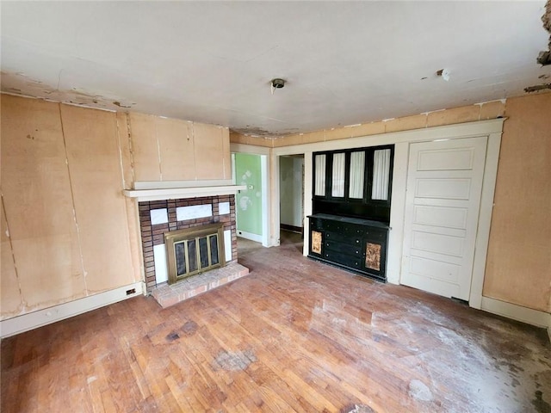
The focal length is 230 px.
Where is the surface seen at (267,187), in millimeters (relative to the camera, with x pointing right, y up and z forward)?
(-184, 435, 5094)

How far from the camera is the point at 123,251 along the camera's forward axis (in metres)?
3.11

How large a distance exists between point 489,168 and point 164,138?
4216mm

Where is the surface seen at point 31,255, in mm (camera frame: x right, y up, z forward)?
(-2665, -531, 2475)

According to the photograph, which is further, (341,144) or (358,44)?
(341,144)

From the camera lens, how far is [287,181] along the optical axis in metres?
6.78

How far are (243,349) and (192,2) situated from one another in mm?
2619

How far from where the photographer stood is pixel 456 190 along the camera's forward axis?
2934 millimetres

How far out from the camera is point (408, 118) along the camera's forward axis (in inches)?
128

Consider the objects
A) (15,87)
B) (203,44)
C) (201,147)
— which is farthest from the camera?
(201,147)

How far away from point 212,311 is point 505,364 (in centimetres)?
294

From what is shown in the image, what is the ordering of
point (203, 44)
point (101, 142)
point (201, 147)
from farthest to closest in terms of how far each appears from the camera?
point (201, 147), point (101, 142), point (203, 44)

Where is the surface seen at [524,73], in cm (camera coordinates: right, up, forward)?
(210, 112, 191)

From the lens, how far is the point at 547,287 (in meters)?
2.46

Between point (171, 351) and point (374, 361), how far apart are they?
6.23 ft

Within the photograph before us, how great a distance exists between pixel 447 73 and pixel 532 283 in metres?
2.53

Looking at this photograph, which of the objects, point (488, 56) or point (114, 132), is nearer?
point (488, 56)

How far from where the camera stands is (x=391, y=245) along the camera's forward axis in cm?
355

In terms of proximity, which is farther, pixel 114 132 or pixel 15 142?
pixel 114 132

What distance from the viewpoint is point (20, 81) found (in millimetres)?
1973

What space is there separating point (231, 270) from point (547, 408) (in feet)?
11.4

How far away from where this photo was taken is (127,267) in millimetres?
3160

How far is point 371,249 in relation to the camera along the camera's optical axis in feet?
12.1
